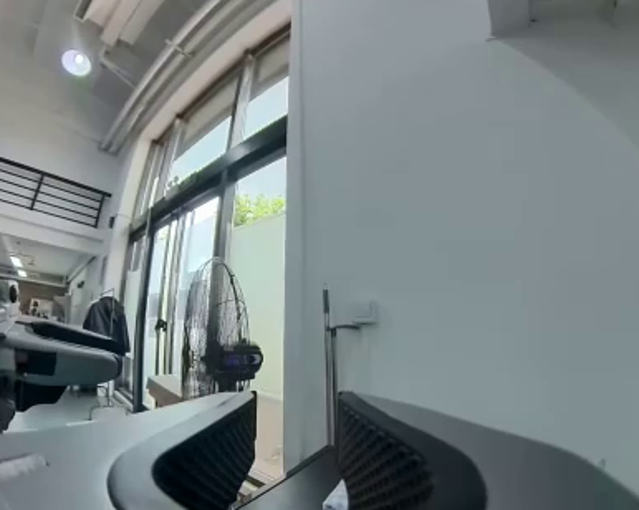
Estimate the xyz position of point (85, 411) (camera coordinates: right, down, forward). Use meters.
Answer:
(-2.752, 1.830, 1.913)

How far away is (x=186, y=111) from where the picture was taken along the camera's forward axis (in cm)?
333.4

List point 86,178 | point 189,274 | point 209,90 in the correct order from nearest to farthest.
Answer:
point 189,274 → point 209,90 → point 86,178

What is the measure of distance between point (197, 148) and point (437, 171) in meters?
2.838

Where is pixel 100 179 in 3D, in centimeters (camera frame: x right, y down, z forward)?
(-433.0, -159.1, 388.6)

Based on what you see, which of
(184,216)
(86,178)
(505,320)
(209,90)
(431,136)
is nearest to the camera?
(505,320)

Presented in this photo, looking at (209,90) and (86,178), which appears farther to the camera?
(86,178)

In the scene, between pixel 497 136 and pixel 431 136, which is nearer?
pixel 497 136

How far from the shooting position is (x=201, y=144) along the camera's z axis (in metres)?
2.701

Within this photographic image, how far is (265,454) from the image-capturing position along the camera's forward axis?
1285 millimetres

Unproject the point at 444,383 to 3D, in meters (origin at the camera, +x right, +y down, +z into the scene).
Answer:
(0.395, 0.391, 0.686)

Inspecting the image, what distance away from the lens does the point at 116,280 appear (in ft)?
10.299

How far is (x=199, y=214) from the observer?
2299 millimetres

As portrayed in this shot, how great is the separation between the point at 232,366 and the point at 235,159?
1731mm

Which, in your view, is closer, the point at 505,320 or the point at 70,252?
the point at 505,320

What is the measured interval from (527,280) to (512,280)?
4.5 centimetres

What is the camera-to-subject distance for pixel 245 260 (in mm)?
1759

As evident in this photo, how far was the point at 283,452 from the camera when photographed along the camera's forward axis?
0.867 meters

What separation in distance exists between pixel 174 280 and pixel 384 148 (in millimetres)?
2233

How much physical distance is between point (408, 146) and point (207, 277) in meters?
1.687

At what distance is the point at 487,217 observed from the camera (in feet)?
2.415

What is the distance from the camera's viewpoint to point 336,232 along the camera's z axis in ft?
3.374

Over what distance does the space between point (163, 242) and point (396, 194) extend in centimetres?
272.4
